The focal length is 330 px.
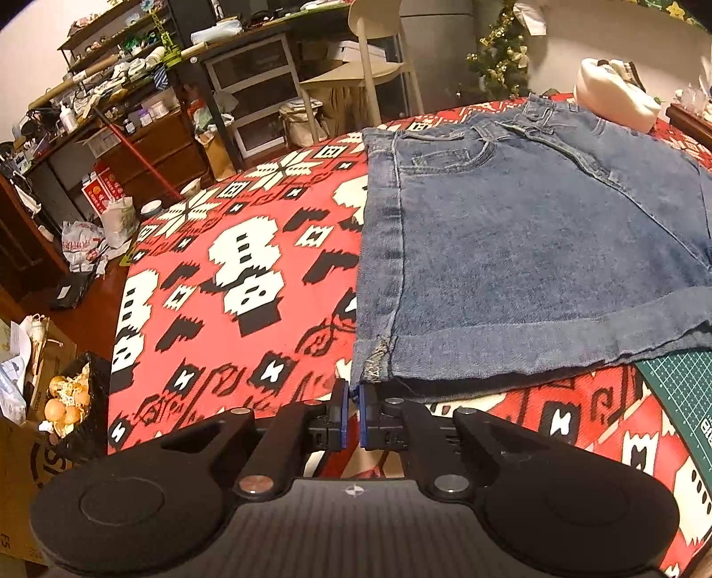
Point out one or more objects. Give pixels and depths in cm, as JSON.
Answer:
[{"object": "red patterned blanket", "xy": [232, 276], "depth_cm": 26.1}]

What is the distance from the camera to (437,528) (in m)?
0.052

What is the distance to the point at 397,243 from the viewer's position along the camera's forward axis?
0.233m

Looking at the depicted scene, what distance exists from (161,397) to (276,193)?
23.9 centimetres

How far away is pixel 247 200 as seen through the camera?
0.342 m

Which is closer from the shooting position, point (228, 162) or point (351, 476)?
point (351, 476)

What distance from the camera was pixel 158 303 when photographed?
0.261 meters

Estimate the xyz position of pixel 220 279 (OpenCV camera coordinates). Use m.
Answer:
(-0.112, -0.025, 0.261)

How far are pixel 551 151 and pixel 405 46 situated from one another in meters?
1.147

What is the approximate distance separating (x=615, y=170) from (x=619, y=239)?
126mm

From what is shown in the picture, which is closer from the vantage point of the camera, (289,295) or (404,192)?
(289,295)

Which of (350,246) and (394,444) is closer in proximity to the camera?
(394,444)

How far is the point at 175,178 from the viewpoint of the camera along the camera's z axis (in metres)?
1.470

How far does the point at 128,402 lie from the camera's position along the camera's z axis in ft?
0.646

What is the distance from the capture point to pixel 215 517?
0.168 feet

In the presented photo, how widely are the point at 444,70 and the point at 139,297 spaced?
1873 mm

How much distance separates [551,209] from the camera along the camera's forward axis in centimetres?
22.4

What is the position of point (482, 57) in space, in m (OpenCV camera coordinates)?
(0.651, -1.292, 1.228)
